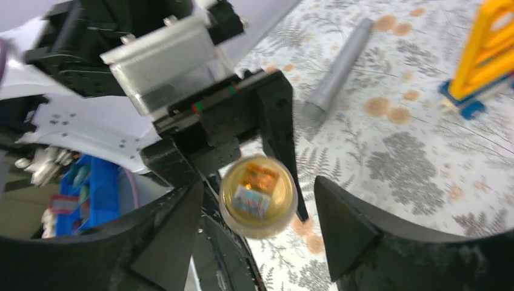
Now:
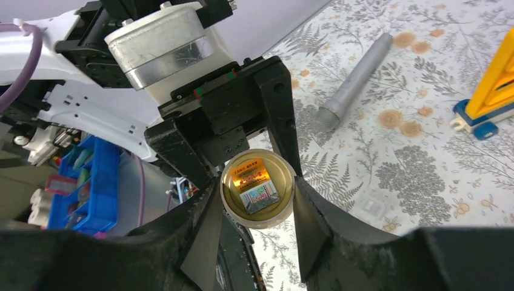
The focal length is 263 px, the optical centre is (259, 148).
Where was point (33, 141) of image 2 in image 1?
[34, 163]
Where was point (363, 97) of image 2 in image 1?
[348, 87]
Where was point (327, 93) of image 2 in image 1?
[312, 86]
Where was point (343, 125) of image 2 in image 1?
[331, 118]
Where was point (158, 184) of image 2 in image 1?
[156, 194]
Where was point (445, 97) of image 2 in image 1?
[430, 79]
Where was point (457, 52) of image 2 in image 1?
[440, 30]
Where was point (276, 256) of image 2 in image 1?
[274, 257]
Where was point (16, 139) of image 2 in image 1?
[17, 162]
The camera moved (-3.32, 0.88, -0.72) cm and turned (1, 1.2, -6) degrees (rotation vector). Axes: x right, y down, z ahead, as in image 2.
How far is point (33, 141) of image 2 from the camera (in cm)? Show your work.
In image 1: (34, 163)
Lens distortion: small
Without the rotation = (34, 163) rotated by (-1, -1.2, 6) degrees = (24, 144)
Disparity in x = 24 − 33 = -9 px, too small to triangulate
Depth by eye ≈ 120.5 cm
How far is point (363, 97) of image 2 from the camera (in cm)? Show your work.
In image 1: (348, 87)
Lens distortion: small
Without the rotation = (348, 87) rotated by (-1, -1.2, 6) degrees = (347, 101)
Disparity in x = 347 − 363 = -16 px
Pixels from centre = 347 − 259 = 88 px
Depth = (focal length × move right − pixels from centre × move ahead) ÷ disparity = (263 × (-3.32) − 88 × (-0.72)) ÷ (-16) = (-873.16 − (-63.36)) ÷ (-16) = -809.8 ÷ (-16) = 50.6 cm
